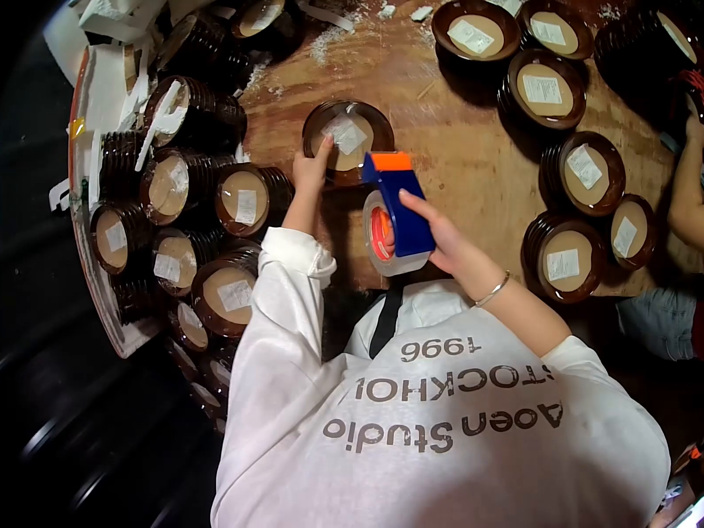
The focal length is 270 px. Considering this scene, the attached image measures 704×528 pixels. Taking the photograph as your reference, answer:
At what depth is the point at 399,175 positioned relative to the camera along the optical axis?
0.33 m

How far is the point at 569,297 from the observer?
1.077 feet

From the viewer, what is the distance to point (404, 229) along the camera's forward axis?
1.039 ft

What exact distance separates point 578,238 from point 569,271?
6.4 cm

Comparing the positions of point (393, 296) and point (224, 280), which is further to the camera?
point (393, 296)

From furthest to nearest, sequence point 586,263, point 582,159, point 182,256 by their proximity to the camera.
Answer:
point 182,256, point 586,263, point 582,159

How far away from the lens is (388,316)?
44.4 centimetres

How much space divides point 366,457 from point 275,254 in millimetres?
232

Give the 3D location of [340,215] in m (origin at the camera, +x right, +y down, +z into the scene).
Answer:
(-0.025, -0.104, 0.575)

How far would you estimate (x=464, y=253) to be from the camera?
0.994 ft

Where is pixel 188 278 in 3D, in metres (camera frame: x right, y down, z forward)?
(-0.350, 0.029, 0.500)

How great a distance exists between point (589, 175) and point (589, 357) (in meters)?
0.31

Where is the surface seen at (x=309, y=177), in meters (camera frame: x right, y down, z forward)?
(-0.063, -0.125, 0.376)

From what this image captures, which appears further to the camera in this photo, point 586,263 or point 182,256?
point 182,256

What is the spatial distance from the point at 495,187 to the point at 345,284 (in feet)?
1.26

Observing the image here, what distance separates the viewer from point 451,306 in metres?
0.40

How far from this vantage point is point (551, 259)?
382 mm

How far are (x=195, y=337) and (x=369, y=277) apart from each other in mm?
456

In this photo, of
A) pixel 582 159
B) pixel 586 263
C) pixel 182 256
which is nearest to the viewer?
pixel 582 159

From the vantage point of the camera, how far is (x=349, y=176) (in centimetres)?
44.9

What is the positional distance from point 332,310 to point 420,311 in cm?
24.6

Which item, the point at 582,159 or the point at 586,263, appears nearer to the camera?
the point at 582,159

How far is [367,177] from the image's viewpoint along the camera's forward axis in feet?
1.16
